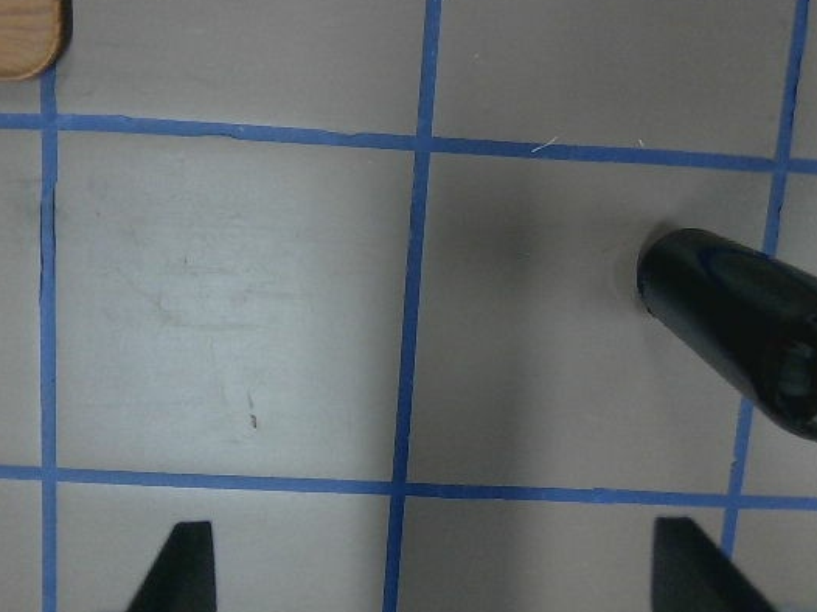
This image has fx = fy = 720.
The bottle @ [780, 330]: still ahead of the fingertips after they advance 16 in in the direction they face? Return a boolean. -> False
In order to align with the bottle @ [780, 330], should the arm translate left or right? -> I'd say right.
